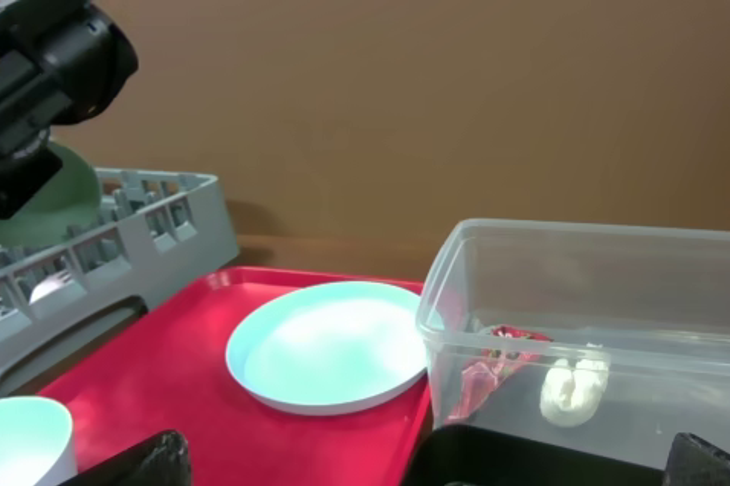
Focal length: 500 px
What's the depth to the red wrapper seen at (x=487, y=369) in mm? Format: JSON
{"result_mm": 284}
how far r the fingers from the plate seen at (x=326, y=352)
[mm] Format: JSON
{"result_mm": 355}
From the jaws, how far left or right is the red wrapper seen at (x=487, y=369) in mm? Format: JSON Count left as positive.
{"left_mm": -34}
